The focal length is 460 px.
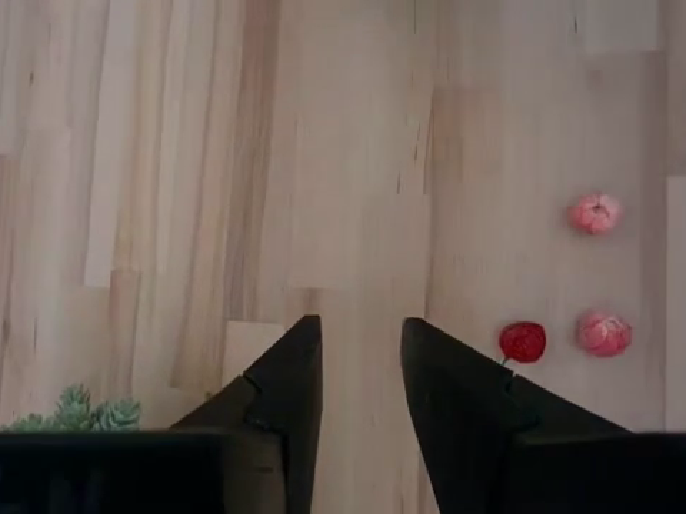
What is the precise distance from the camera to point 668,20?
297mm

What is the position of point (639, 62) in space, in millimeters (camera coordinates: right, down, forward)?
(185, -122, 297)

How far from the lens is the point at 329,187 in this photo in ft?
1.05

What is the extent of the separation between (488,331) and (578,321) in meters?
0.05

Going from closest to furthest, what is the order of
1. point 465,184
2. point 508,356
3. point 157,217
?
point 508,356 → point 465,184 → point 157,217

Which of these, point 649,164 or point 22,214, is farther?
point 22,214

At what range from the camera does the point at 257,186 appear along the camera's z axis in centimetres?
32.7

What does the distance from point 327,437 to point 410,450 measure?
0.05m

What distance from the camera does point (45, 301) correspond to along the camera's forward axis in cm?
34.4

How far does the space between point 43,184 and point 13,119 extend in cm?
6.6

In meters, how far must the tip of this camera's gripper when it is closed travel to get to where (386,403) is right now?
0.20

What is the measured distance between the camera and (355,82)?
1.063 ft

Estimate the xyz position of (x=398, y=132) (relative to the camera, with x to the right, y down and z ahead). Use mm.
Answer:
(37, -84, 316)

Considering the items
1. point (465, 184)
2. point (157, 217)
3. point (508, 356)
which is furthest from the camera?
point (157, 217)

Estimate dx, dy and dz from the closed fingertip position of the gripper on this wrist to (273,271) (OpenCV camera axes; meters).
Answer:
(-0.053, -0.010, 0.209)

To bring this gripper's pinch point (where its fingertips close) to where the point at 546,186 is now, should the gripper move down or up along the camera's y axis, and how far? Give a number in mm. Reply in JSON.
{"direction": "up", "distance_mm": 65}

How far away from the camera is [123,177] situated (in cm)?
34.5

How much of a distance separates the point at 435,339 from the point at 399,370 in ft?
0.71

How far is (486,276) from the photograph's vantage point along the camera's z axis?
0.30 metres

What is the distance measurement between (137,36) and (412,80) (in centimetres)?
21.9

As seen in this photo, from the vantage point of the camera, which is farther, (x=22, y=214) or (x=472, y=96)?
(x=22, y=214)

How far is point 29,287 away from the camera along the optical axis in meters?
0.35

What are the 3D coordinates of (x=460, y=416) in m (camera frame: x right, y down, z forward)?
(0.019, 0.026, 0.077)

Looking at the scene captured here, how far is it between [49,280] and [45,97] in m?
0.15

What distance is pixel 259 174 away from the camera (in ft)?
1.08

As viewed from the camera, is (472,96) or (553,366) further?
(472,96)

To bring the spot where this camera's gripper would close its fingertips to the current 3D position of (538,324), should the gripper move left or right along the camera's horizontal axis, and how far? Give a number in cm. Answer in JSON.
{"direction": "right", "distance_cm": 11.2}
